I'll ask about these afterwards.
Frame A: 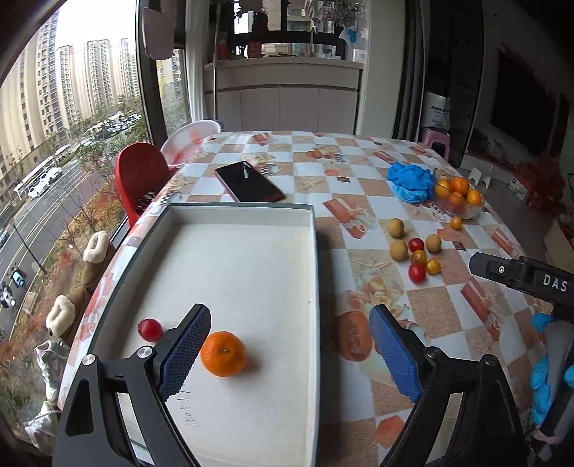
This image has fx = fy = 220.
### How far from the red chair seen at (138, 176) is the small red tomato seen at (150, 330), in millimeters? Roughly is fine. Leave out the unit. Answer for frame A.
864

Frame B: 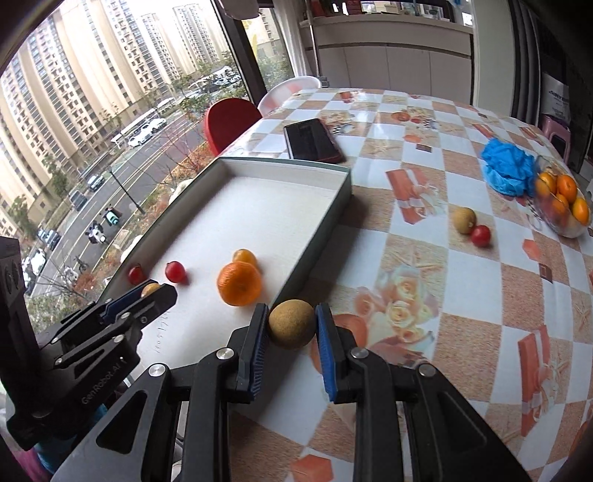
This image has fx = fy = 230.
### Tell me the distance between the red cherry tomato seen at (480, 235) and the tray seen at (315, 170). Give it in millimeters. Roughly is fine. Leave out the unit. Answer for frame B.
192

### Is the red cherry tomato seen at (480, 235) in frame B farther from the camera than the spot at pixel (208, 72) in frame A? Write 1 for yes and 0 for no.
0

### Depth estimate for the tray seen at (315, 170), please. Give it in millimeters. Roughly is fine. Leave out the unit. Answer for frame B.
247

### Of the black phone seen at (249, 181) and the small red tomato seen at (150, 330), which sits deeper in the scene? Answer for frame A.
black phone

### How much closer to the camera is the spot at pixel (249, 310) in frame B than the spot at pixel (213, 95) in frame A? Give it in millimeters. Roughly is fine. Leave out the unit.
1084

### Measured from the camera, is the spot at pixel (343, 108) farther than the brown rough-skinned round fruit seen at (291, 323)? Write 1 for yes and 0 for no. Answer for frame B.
1

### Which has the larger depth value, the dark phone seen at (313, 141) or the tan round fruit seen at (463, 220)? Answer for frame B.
dark phone

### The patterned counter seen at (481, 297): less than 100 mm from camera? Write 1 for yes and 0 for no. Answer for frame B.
0

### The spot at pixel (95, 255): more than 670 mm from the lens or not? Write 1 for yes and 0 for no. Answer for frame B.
1

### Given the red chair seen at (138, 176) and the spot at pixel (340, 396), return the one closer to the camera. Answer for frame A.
spot at pixel (340, 396)

